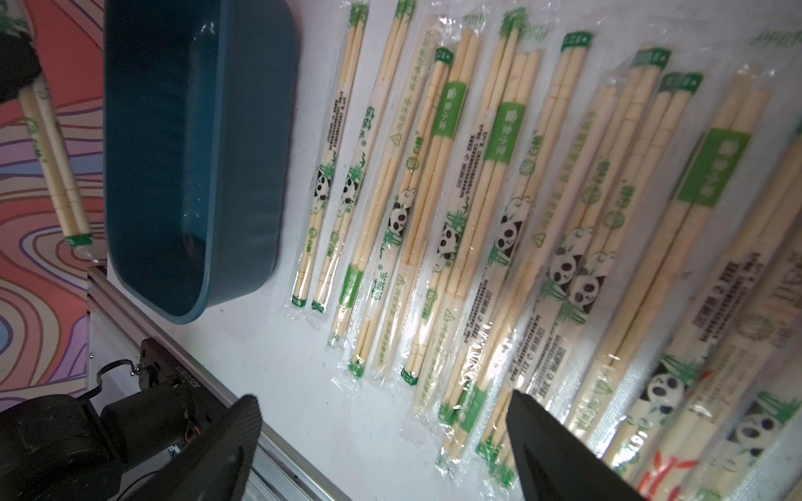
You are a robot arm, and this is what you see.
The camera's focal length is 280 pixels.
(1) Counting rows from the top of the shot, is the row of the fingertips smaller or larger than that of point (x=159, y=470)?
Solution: smaller
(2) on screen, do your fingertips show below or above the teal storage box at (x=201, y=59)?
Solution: below
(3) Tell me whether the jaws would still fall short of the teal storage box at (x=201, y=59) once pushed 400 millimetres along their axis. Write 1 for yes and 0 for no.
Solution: 0
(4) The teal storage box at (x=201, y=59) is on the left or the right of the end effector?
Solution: left
